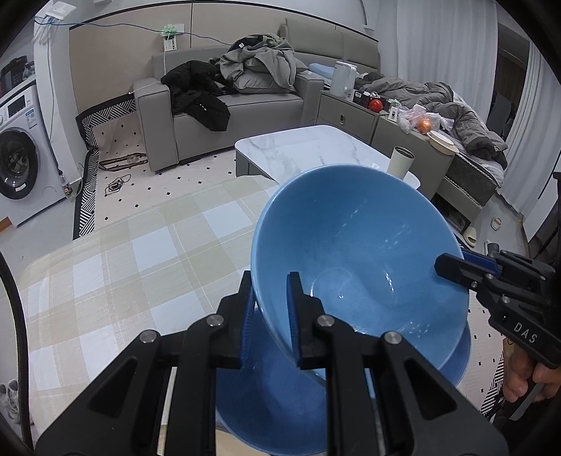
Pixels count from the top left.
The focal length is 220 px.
Q1. In the actual world, the point at (430,96) is how far from the point at (393,217) in m?
A1. 2.592 metres.

Q2. Is the point at (310,402) out past 0.18 metres from the camera? Return a boolean.
A2. True

Q3. Which of the point at (231,399) and the point at (393,217) is the camera farther from?
A3. The point at (231,399).

Q4. Tell which is farther away: the point at (230,390) or the point at (438,105).
A4. The point at (438,105).

Q5. Does the point at (231,213) or the point at (430,96) sit farther from the camera?
A5. The point at (430,96).

